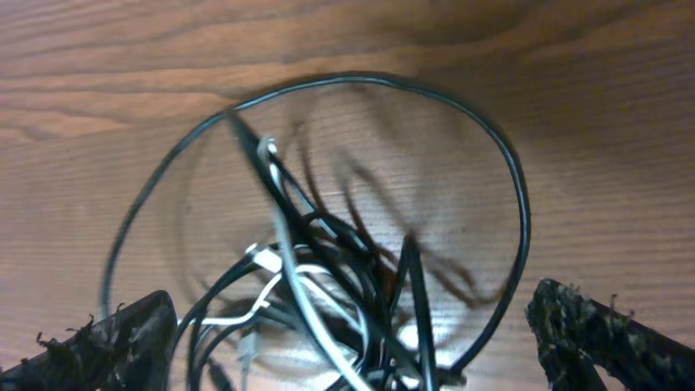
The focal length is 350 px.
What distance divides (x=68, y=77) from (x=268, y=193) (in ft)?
0.58

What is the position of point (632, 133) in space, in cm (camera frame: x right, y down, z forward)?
(13.2, -2.8, 16.0)

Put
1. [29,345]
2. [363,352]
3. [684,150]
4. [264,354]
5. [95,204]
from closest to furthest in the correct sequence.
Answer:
[684,150], [363,352], [264,354], [95,204], [29,345]

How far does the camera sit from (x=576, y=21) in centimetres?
16.1

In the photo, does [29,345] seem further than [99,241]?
Yes

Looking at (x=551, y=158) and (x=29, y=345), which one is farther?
(x=29, y=345)

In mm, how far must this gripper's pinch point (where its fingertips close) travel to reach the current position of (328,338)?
118

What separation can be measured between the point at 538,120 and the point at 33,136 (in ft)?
1.13

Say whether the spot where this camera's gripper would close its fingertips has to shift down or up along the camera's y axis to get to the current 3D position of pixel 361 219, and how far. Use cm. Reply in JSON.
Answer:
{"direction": "up", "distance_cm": 2.0}

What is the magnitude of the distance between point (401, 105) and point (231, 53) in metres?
0.11

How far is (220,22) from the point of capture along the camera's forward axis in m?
0.21

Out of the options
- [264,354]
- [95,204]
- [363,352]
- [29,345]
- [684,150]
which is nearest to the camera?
[684,150]

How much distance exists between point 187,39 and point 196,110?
0.04m

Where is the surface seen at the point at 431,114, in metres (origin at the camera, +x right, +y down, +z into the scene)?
(0.046, -0.041, 0.184)

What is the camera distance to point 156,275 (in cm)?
24.7

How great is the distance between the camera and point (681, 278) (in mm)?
160

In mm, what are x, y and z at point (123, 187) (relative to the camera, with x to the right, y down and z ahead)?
(-156, -5, 247)

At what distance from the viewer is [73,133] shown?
255mm

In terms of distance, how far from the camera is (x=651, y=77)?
0.511 ft

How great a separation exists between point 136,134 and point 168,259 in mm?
88

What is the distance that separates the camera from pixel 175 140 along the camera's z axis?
230 mm

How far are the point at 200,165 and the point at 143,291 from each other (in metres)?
0.10

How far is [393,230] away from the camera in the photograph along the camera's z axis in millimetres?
196

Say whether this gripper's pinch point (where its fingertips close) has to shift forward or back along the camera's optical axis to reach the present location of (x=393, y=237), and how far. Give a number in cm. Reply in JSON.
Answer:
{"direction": "forward", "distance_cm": 10.2}

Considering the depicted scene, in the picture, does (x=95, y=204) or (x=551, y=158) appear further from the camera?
(x=95, y=204)

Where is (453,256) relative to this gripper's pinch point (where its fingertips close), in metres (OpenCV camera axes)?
(0.059, -0.001, 0.094)

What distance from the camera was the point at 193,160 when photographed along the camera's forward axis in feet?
0.75
